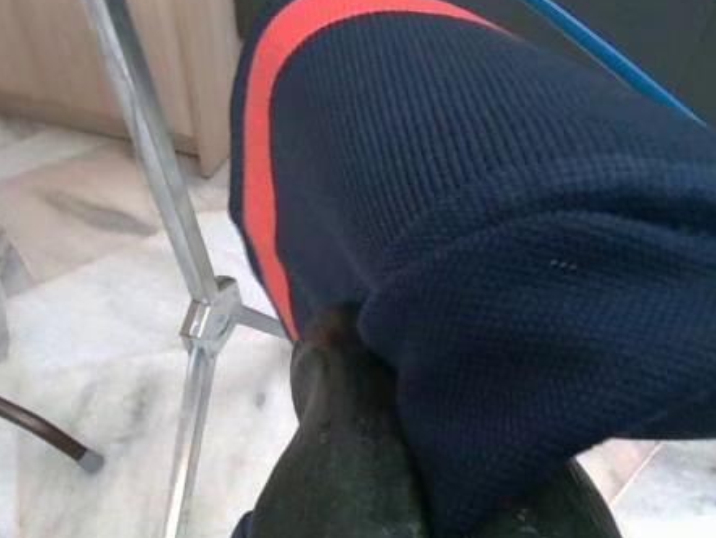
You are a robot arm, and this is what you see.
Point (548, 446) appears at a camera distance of 2.1 in.
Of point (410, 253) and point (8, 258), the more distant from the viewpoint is point (8, 258).
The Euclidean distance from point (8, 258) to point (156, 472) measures 19.5 in.
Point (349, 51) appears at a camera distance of 3.8 in.
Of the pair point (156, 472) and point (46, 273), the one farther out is point (46, 273).
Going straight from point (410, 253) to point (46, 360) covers 39.3 in.
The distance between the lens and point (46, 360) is 37.1 in.
